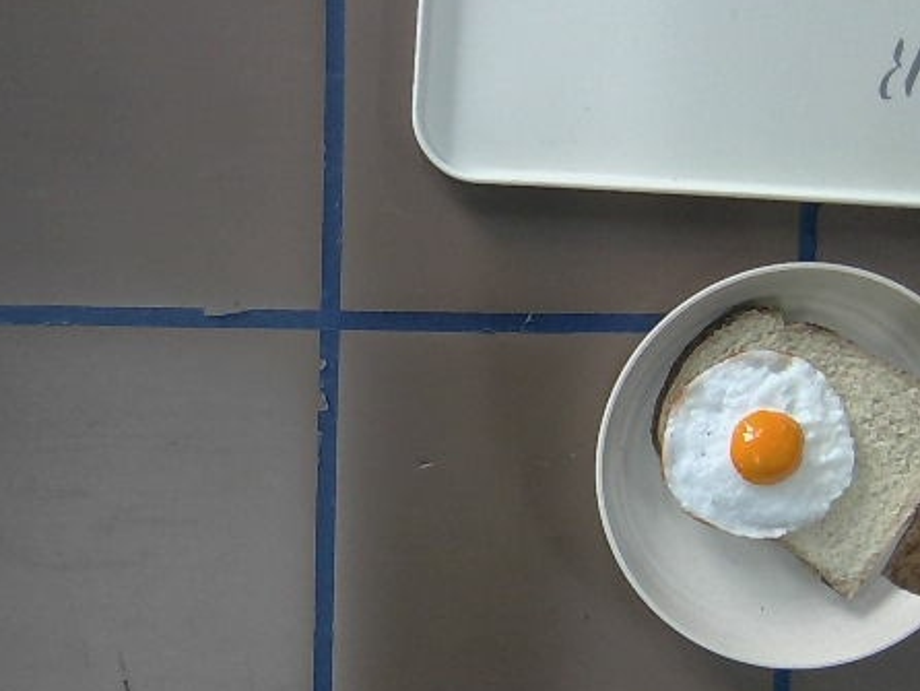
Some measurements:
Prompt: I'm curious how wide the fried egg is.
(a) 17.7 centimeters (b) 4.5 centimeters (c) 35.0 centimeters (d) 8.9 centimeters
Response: d

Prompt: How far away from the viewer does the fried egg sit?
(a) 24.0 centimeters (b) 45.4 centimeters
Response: b

